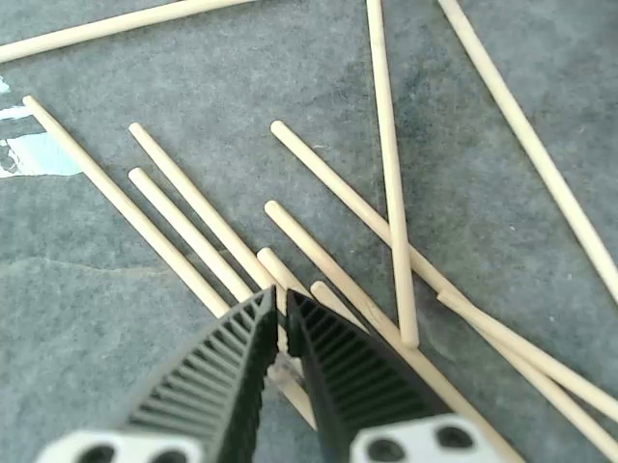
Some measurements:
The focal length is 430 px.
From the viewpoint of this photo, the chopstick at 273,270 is 14.8 centimetres away.
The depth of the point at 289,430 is 13.7 centimetres.
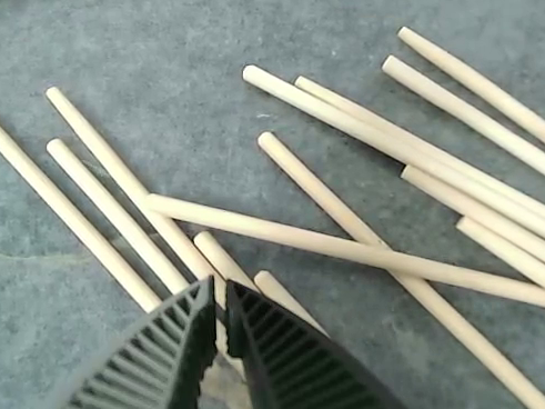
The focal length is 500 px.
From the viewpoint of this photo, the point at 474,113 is 16.2 centimetres away.
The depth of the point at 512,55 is 17.1 centimetres.
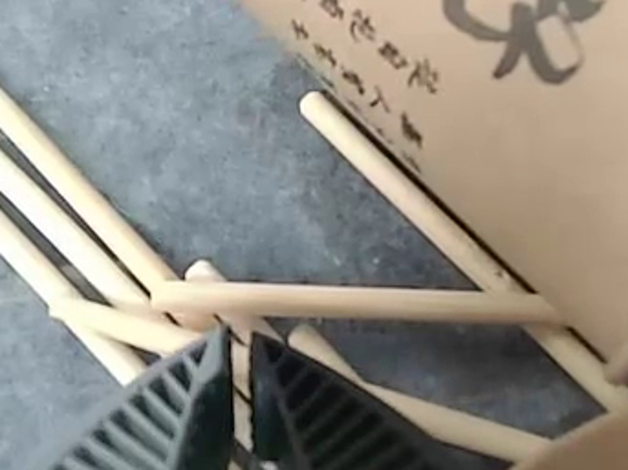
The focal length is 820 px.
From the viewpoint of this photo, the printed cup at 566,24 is 9.1 centimetres away.
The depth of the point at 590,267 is 9.5 centimetres.
